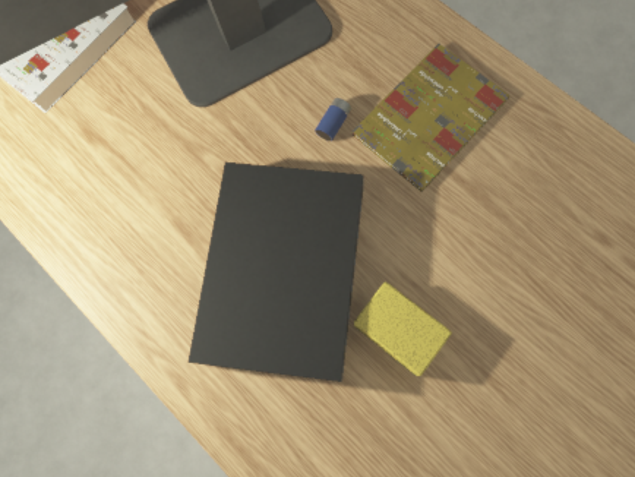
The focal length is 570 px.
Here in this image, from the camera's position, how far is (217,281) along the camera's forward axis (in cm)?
63.8

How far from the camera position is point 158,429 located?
5.072ft

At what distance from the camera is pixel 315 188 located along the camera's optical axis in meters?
0.66

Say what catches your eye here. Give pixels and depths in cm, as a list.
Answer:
- battery [332, 119]: 70.0 cm
- book [430, 116]: 70.9 cm
- sponge [403, 329]: 62.1 cm

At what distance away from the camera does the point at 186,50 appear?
2.490 feet

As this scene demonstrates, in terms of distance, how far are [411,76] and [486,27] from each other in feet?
4.00

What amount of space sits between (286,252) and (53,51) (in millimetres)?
423

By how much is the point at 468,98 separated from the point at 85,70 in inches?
20.29

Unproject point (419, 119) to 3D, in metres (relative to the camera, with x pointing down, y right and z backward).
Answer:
(-0.151, 0.129, -0.709)

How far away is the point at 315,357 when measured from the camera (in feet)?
2.00

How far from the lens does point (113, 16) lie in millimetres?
754

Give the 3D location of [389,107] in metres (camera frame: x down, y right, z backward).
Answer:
(-0.167, 0.093, -0.716)

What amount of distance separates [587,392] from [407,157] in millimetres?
334

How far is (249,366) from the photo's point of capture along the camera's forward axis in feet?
2.01

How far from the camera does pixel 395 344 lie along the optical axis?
2.028 ft
